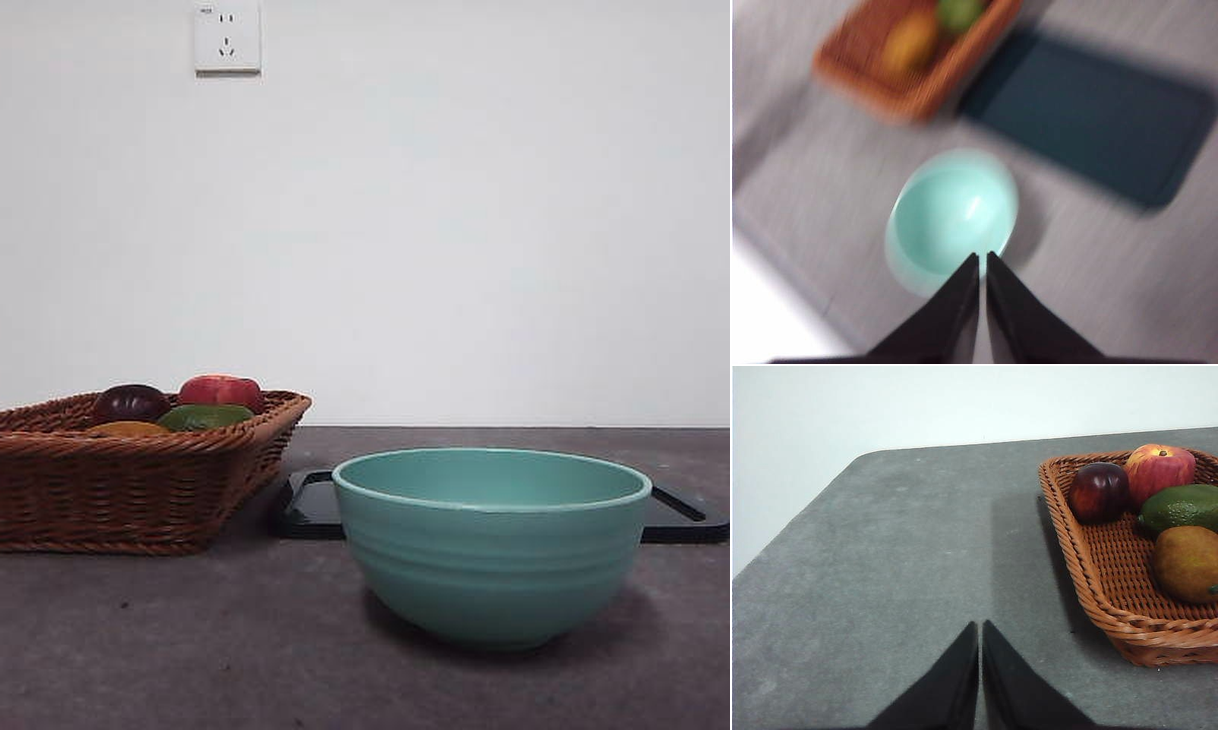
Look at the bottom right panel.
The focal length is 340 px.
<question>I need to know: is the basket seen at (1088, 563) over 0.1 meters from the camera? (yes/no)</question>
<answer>Yes.</answer>
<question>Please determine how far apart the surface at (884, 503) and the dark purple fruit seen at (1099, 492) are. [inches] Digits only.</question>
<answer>11.7</answer>
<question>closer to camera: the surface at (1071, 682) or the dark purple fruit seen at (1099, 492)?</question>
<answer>surface at (1071, 682)</answer>
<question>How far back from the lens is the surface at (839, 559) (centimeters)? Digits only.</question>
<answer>38.2</answer>
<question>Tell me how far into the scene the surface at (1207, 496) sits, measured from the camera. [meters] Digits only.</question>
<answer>0.313</answer>
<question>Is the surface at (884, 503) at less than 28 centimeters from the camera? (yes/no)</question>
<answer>No.</answer>
